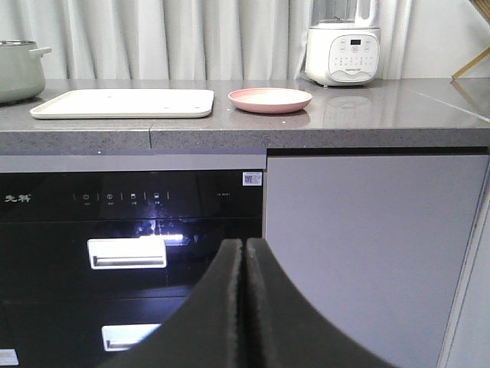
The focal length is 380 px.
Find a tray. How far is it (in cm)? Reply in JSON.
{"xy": [121, 103], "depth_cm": 91.7}
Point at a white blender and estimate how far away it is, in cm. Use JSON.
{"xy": [342, 46], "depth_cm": 108.5}
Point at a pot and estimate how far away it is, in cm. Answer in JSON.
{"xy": [23, 80], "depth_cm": 90.1}
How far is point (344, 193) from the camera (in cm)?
79.1
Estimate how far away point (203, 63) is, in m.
1.293
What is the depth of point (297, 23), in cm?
126.7
